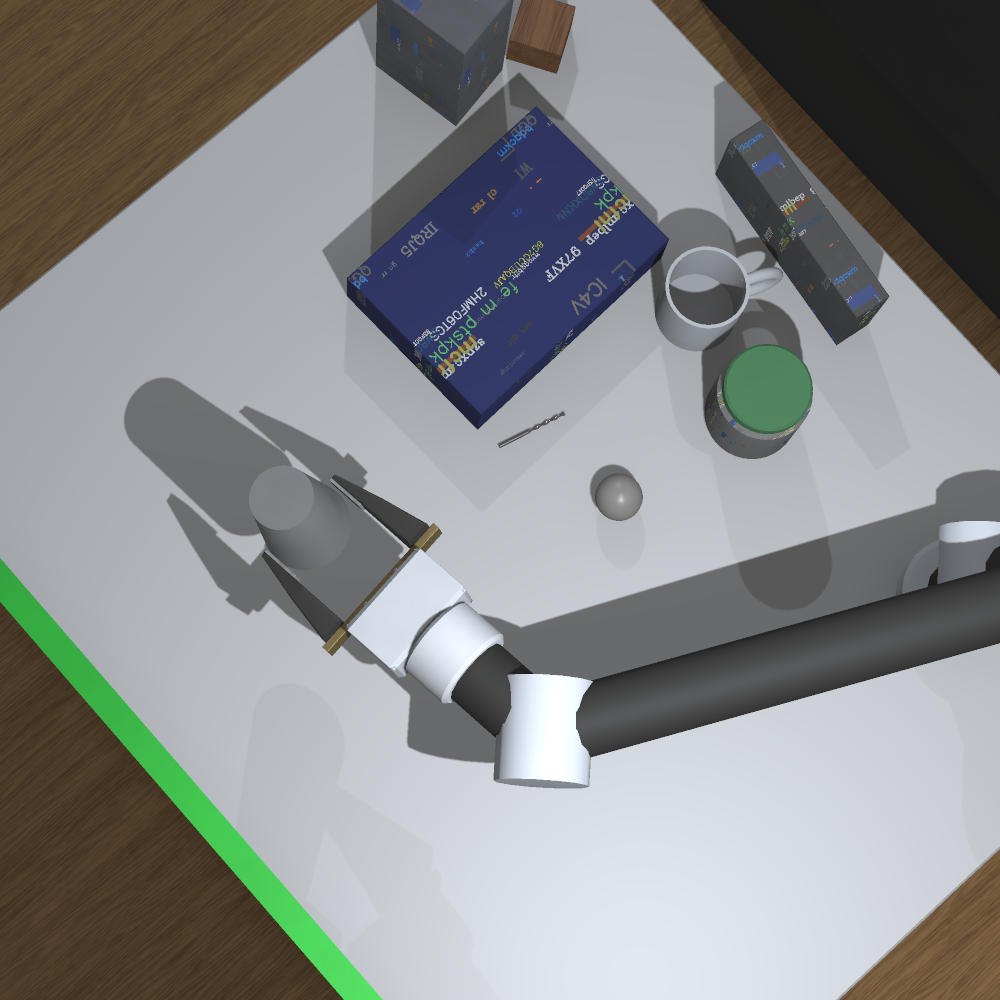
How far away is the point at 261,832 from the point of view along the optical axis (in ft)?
6.813

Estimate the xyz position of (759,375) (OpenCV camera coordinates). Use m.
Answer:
(0.210, -0.101, 2.067)

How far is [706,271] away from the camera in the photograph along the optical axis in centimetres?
217.1

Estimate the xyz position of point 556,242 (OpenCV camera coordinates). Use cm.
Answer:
(4.7, -21.5, 212.4)

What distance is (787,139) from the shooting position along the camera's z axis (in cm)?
310.3

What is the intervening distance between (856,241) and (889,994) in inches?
42.21

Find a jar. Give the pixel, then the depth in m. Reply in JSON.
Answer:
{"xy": [758, 401], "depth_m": 2.062}

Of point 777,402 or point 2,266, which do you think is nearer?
point 777,402

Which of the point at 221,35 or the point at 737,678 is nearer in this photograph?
the point at 737,678

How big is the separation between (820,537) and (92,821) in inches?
43.39

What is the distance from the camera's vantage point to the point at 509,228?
212.4 cm

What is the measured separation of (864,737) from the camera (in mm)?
2119

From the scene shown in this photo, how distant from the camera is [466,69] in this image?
81.79 inches

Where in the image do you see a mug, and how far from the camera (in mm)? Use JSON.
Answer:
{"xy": [707, 297], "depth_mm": 2179}

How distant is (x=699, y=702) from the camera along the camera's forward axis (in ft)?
6.167

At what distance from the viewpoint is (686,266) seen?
2.152 meters

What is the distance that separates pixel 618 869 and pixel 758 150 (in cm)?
60.4

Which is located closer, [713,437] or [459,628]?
[459,628]

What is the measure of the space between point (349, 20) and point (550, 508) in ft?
3.768
